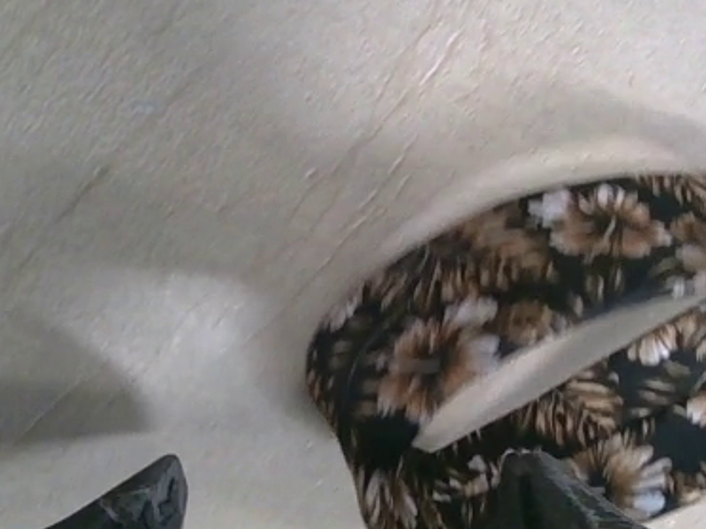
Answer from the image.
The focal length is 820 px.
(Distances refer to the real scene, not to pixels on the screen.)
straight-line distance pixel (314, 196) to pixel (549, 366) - 7.5 centimeters.
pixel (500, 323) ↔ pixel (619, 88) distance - 6.1 centimeters.
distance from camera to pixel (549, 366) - 19.0 centimeters.
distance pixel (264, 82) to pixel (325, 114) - 1.3 centimeters.
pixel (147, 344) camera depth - 15.0 centimeters.
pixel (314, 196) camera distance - 15.2 centimeters.
